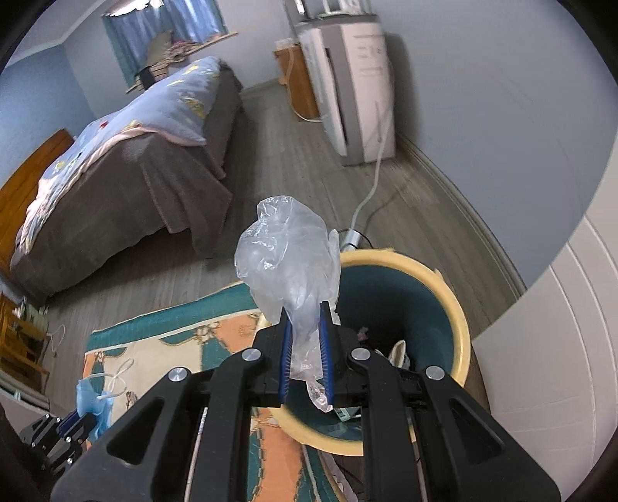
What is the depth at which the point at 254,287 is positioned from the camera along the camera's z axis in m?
0.114

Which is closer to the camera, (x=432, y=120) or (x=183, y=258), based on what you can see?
(x=432, y=120)

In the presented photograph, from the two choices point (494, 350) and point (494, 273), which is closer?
point (494, 350)

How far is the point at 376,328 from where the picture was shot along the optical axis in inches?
16.93

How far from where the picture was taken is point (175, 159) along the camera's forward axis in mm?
602

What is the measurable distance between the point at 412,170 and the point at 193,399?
0.937m

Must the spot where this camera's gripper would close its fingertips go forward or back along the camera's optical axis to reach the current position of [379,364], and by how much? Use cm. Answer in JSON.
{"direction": "back", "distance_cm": 5.8}

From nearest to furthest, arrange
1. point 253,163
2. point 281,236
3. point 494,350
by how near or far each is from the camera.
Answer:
point 281,236 < point 494,350 < point 253,163

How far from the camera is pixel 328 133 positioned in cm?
101.5

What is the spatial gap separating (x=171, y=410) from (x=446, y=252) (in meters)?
0.673

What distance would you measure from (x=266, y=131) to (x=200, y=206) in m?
0.895

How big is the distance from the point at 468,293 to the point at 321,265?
1.811 feet

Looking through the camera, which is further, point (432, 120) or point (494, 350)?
point (432, 120)

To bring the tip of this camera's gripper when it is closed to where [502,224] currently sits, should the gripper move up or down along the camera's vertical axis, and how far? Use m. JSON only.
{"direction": "up", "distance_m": 0.104}

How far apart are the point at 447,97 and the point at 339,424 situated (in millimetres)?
780

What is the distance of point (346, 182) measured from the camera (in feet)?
2.767

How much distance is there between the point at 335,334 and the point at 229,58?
10.505 feet

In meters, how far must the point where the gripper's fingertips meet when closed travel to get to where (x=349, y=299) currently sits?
0.247

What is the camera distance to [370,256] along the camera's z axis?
31.3 cm

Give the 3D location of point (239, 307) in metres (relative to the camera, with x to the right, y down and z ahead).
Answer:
(-0.100, 0.083, 0.341)

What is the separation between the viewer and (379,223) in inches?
27.11

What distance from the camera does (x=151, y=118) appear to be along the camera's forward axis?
0.516 m

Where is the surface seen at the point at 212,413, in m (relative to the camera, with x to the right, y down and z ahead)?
(-0.025, 0.043, 0.050)

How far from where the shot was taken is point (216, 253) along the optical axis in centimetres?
77.9

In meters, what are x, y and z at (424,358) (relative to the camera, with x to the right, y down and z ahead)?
(0.192, 0.170, 0.322)

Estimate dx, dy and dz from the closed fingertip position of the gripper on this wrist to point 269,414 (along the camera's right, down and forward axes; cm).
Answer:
(-4.6, 16.2, 11.0)

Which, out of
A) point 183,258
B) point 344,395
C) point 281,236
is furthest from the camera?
point 183,258
